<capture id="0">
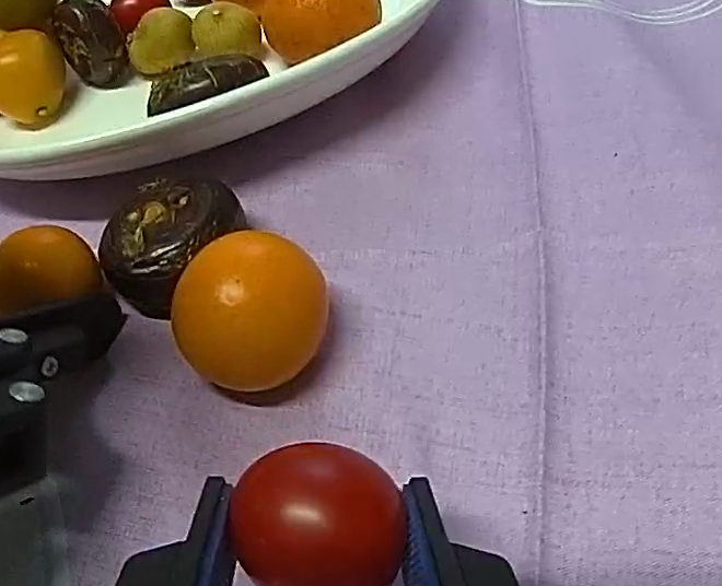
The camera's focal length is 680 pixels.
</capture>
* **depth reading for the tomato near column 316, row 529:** 0.10 m.
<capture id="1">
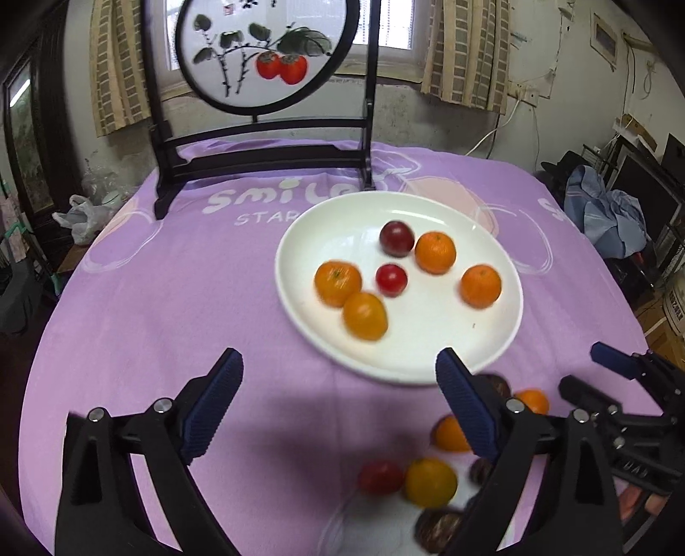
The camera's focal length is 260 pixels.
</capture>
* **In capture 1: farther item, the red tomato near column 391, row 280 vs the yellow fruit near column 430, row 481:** The red tomato.
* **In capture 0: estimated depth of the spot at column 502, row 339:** 0.16 m.
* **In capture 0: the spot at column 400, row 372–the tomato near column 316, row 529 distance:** 0.07 m.
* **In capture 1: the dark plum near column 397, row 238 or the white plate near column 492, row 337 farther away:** The dark plum.
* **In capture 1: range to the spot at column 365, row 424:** 0.18 m.
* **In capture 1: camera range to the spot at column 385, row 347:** 0.21 m.
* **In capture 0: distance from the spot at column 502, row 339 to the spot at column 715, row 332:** 0.06 m.
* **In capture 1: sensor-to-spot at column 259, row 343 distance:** 0.22 m.
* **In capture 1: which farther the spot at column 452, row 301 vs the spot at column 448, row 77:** The spot at column 448, row 77.
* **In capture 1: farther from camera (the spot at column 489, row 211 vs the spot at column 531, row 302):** The spot at column 489, row 211.
